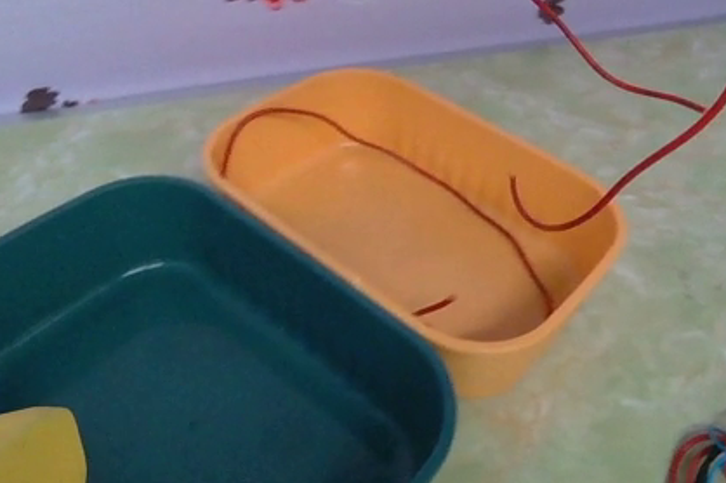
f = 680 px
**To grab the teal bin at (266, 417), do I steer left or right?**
I'd say left.

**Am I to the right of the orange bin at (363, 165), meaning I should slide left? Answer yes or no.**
yes

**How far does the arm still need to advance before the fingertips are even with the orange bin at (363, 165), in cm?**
Approximately 38.2 centimetres.

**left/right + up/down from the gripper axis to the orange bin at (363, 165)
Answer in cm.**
The gripper should go 4.4 centimetres left and 15.9 centimetres down.

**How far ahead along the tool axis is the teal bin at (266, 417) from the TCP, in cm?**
I'd say 17.9 centimetres.

